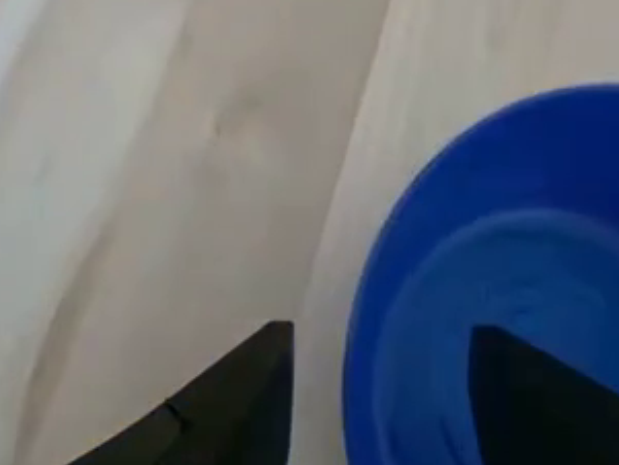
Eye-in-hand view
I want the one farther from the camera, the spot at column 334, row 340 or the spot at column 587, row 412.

The spot at column 334, row 340.

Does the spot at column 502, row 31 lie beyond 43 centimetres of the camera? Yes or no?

No.

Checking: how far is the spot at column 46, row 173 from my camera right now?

14.8 centimetres.

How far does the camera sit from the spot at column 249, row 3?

16.6 centimetres.

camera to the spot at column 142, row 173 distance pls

15.1 centimetres.

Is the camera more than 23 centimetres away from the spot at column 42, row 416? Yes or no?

No.

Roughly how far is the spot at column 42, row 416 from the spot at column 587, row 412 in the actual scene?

10.8 centimetres.

